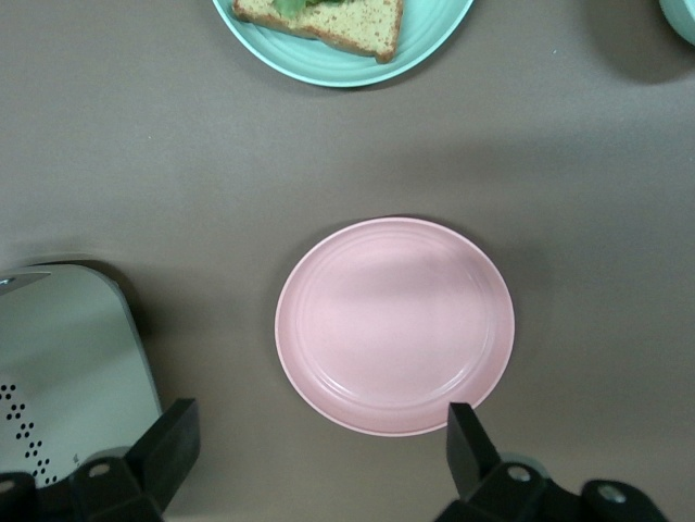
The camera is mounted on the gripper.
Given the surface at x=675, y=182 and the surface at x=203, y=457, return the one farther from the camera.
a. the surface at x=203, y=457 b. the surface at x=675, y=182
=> a
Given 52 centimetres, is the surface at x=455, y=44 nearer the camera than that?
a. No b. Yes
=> b
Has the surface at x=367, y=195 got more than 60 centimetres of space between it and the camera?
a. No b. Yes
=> a
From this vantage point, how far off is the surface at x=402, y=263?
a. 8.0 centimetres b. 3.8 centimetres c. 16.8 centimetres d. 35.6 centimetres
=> d
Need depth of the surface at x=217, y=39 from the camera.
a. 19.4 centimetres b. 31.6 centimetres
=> b
